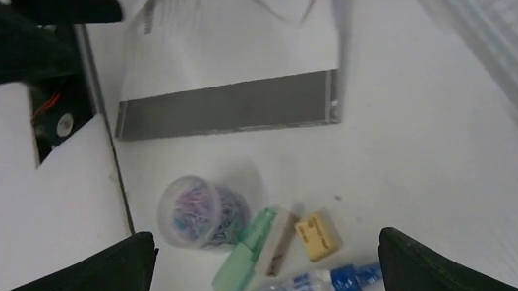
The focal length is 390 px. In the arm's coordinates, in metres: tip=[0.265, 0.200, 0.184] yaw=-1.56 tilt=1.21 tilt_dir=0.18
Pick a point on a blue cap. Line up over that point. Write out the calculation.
Blue cap: pixel (349, 279)
Spot straight below the gripper: (356, 269)
Gap right in the picture ≈ -0.005 m
Gap up in the picture ≈ -0.007 m
Picture right, in the arm's axes = (cos(yaw), sin(yaw)) = (cos(-1.56), sin(-1.56)) = (0.011, -1.000)
Picture up, in the arm's axes = (-sin(yaw), cos(yaw)) = (1.000, 0.011)
Move = gap right * picture right + gap up * picture up = -0.005 * (0.011, -1.000) + (-0.007) * (1.000, 0.011) = (-0.007, 0.005) m
Target = tip + move = (0.265, 0.200) + (-0.007, 0.005) = (0.258, 0.205) m
Distance to move = sqrt((-0.007)^2 + 0.005^2) = 0.009 m
Lined up before the move (within 0.02 m)? 0.009 < 0.02, so yes
